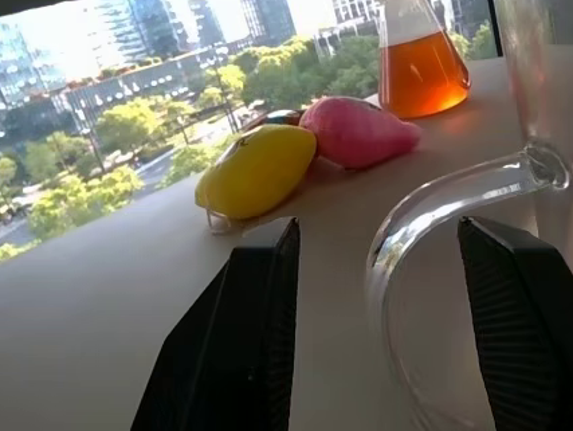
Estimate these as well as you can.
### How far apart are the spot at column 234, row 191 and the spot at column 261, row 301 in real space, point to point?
Around 323 millimeters.

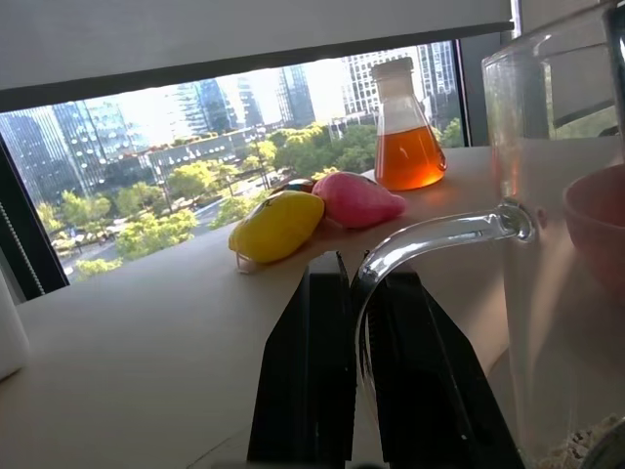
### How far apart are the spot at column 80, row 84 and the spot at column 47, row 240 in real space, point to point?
Around 248 millimeters.

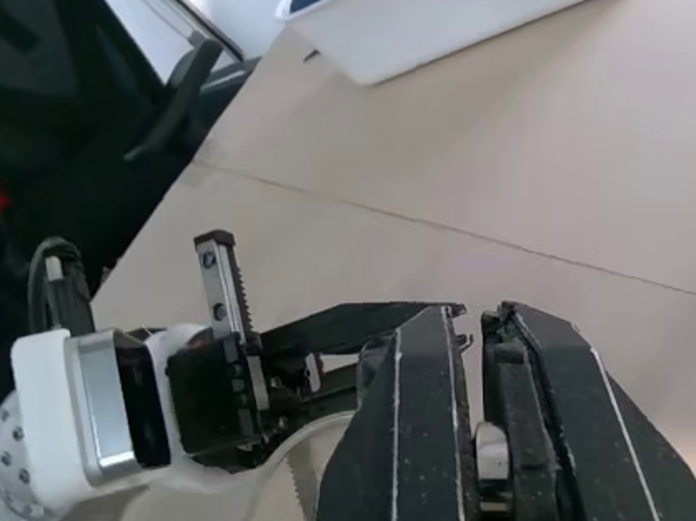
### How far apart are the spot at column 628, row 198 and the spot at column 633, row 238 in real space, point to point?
Around 24 millimeters.

